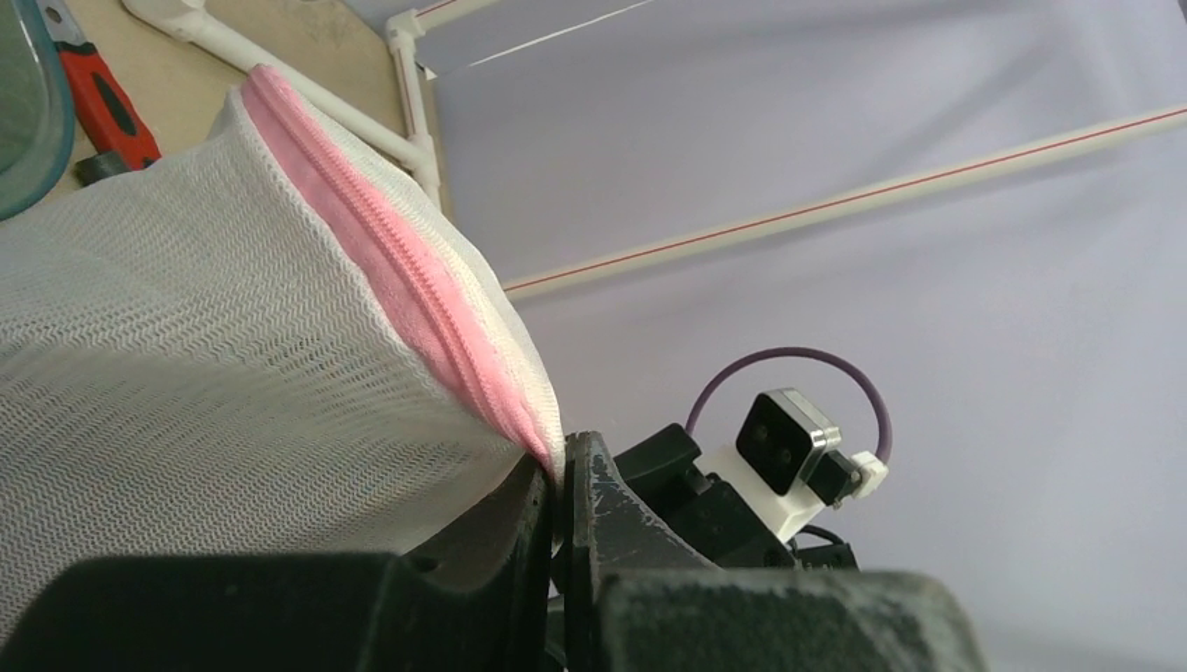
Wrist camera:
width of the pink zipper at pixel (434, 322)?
0.014 m.
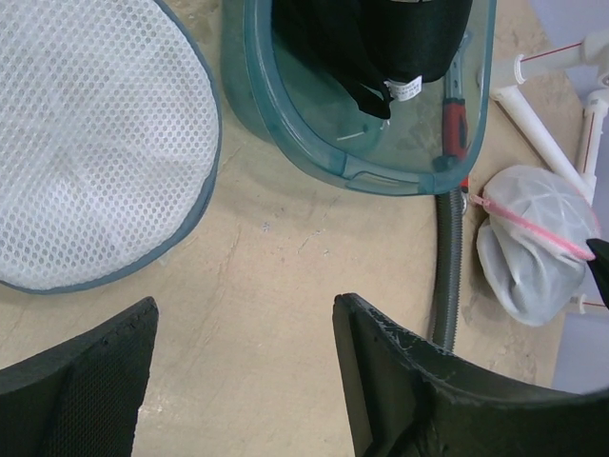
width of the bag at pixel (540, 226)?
0.155 m.
